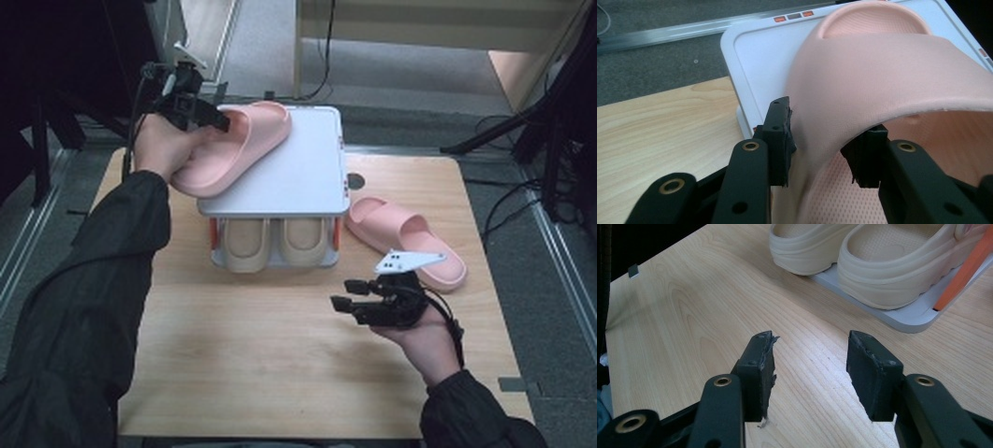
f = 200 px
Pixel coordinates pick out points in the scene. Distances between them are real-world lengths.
point-to-point distance point [625, 128]–point [775, 167]	12 inches
farther target (point [775, 167], point [625, 128])	Point [625, 128]
closer to viewer point [656, 87] vs point [898, 162]	Point [898, 162]
farther from viewpoint point [723, 67] vs point [739, 58]	Point [723, 67]
spatial distance point [898, 162] to point [723, 67]	44 inches
line length point [656, 87] to point [739, 58]	40 inches
